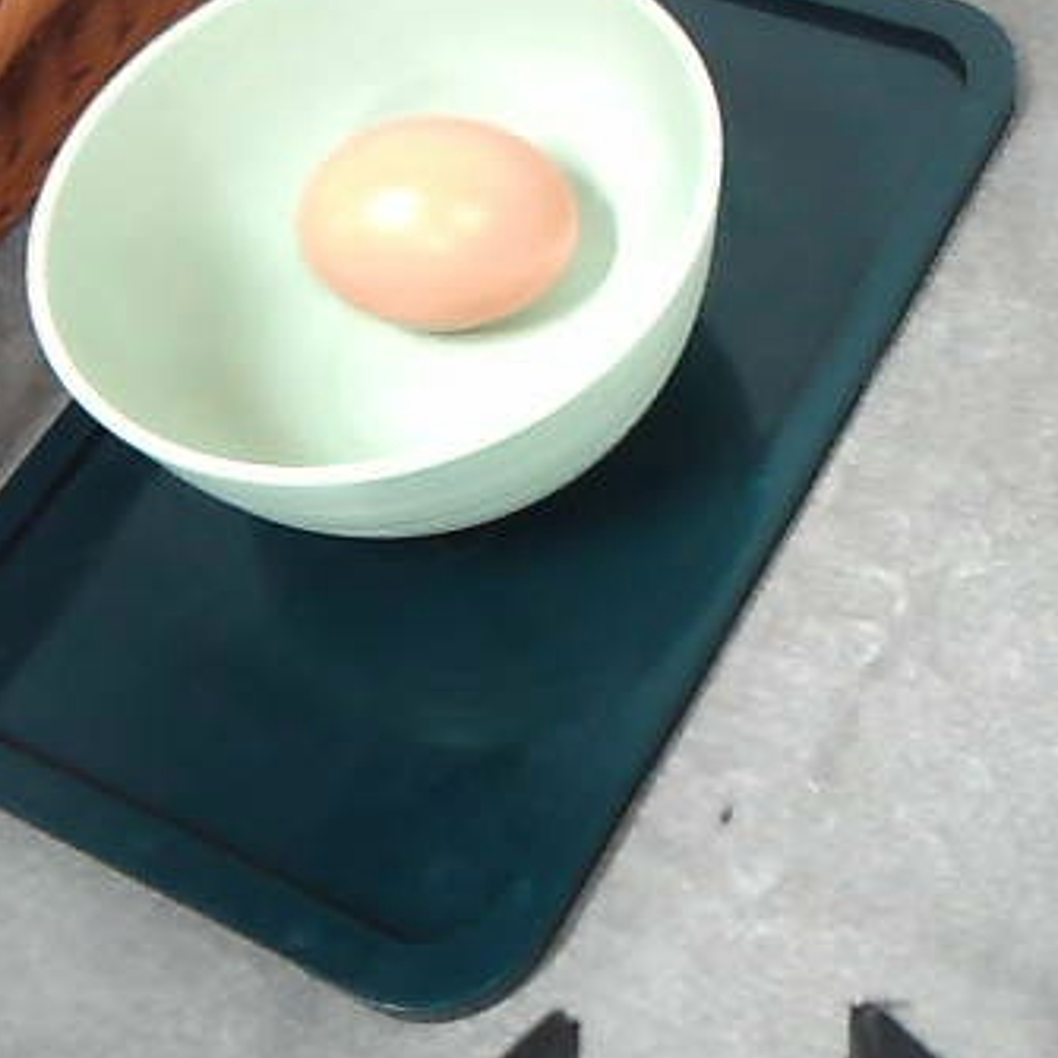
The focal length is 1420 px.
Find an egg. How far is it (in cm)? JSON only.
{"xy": [440, 219], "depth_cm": 28.8}
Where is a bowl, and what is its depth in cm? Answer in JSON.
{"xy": [187, 323], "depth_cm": 29.4}
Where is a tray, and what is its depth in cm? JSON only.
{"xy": [371, 750], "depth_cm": 28.8}
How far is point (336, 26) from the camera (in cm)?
29.8
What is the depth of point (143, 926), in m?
0.282
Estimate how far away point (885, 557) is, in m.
0.297
